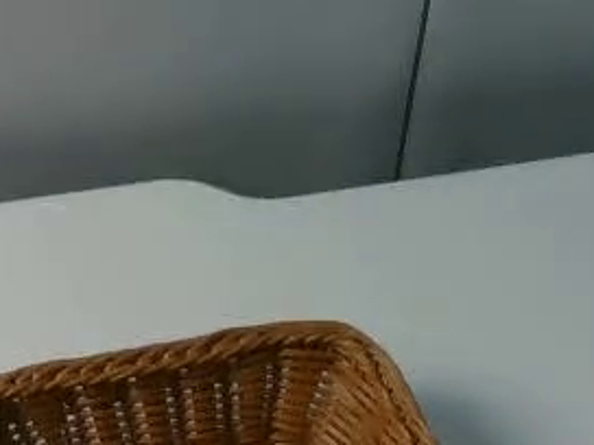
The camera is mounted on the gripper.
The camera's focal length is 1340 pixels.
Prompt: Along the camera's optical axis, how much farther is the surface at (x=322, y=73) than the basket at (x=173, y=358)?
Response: About 21.5 cm.

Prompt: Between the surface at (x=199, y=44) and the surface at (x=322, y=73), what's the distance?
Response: Straight line: 8.0 cm.

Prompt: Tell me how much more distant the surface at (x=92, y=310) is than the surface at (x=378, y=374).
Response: That's about 10.4 cm.

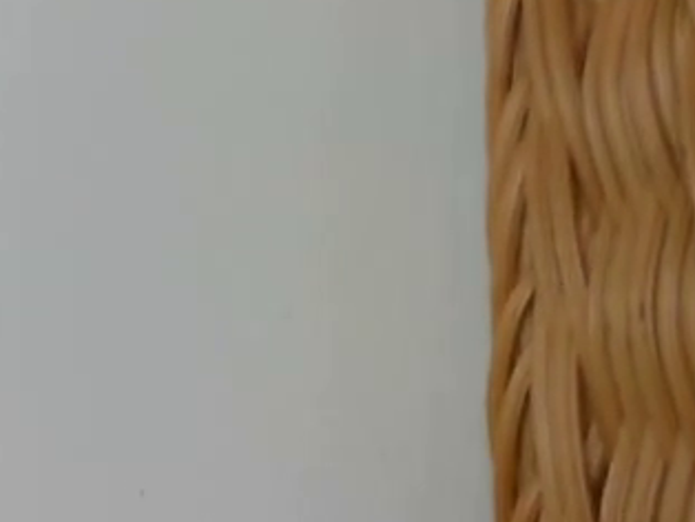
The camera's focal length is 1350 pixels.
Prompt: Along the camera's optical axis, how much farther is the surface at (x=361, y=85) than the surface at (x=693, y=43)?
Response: About 7.7 cm.

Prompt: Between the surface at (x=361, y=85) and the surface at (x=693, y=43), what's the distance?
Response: Straight line: 8.2 cm.

